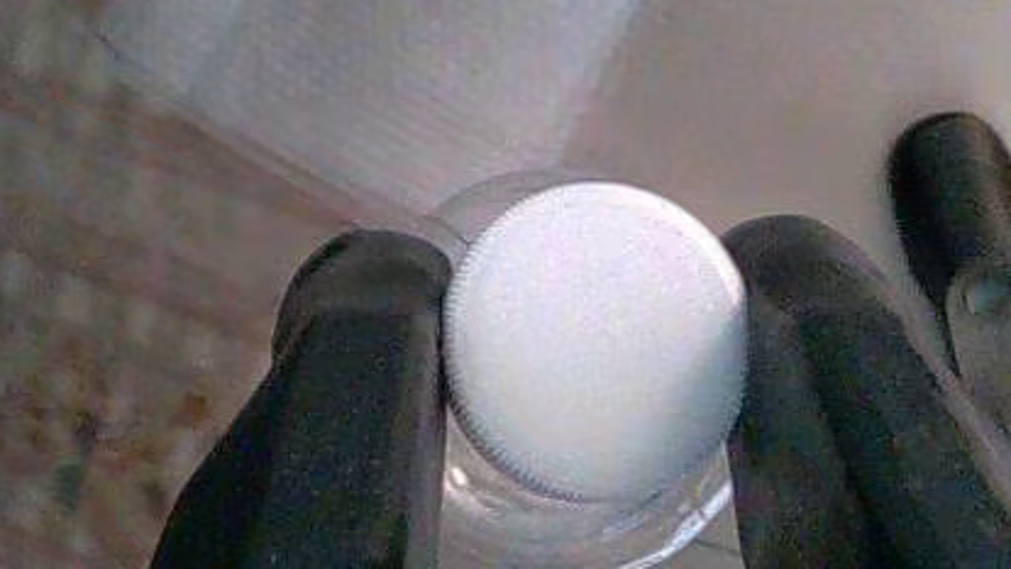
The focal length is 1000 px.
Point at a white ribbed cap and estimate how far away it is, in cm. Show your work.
Pixel: (594, 304)
Edges: (595, 184), (595, 499)
Apparent span = 499 − 184 = 315 px
True span ≈ 2.7 cm
Distance = focal length × true span / apparent span = 1000 × 2.7 / 315 = 8.6 cm
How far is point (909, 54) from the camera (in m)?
0.604
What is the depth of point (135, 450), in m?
0.747
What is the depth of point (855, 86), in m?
0.610
